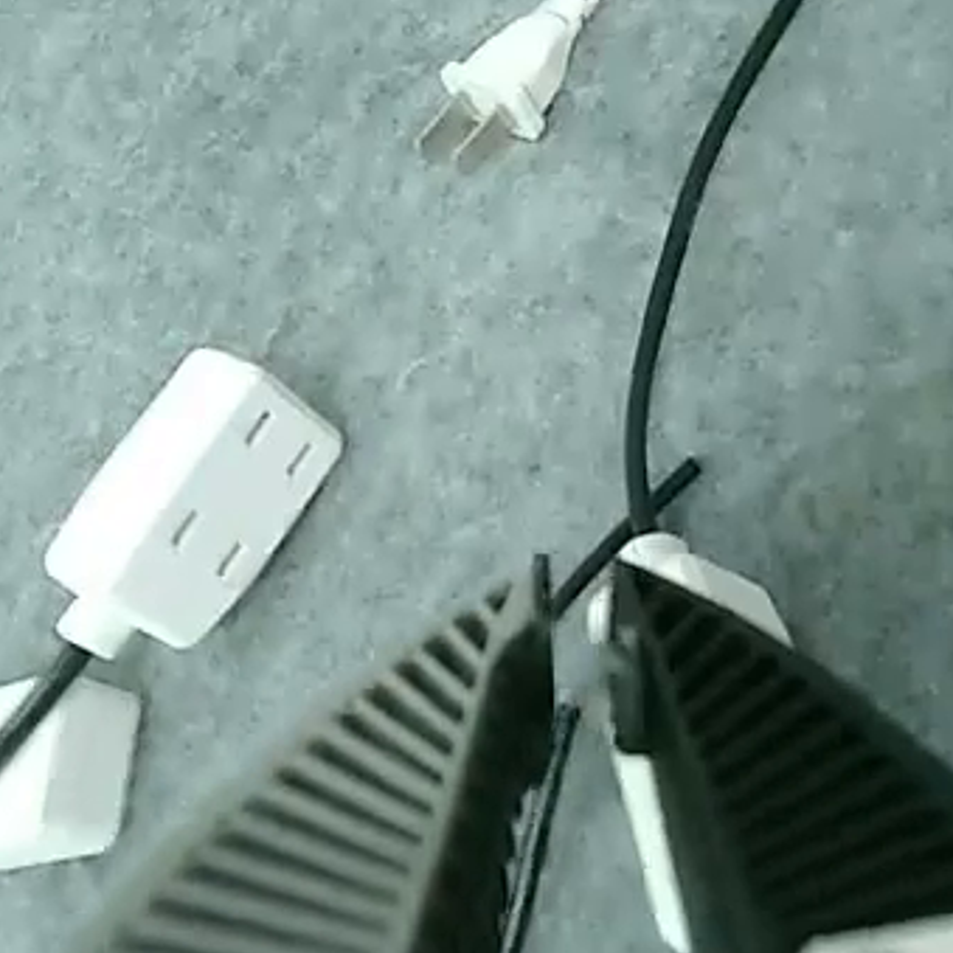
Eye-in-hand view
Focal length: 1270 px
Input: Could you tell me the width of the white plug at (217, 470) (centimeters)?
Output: 3.0 cm
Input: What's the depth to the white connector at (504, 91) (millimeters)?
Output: 206 mm
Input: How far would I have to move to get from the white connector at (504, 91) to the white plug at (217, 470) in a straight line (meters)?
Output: 0.076 m
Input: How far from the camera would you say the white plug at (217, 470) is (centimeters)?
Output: 20.2 cm
